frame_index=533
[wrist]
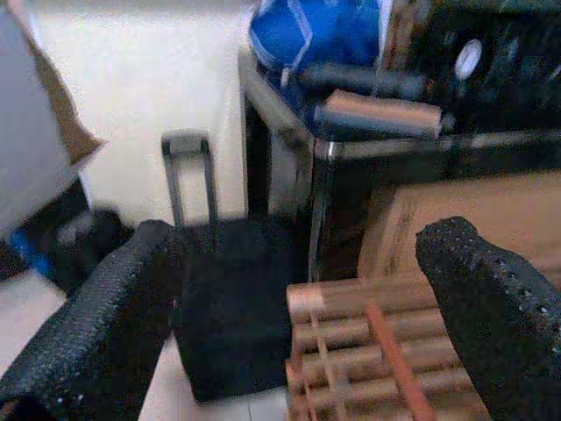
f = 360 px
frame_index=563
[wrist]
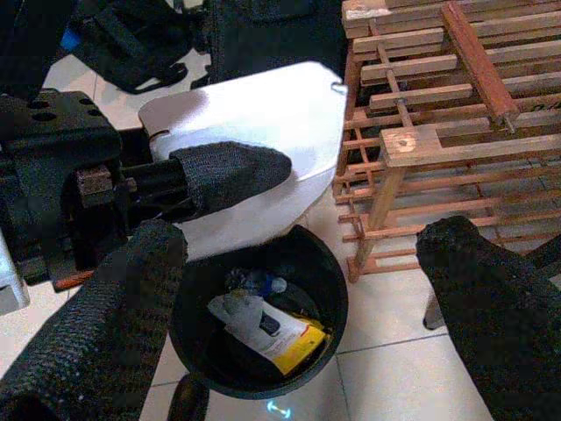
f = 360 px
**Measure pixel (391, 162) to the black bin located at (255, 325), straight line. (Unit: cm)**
40.3

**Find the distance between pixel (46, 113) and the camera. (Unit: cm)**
9.7

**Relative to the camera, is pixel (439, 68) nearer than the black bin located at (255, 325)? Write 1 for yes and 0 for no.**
1

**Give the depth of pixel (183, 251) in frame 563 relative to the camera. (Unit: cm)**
9.8

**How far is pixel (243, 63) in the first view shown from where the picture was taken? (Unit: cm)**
84.3

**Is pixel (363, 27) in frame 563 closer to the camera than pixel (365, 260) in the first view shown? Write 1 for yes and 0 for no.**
1

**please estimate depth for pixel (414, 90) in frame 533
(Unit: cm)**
52.7

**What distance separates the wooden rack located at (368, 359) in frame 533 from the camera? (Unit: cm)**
42.7

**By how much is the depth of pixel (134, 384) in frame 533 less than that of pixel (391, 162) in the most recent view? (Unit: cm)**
24.0

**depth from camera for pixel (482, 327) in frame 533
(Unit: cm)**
7.5

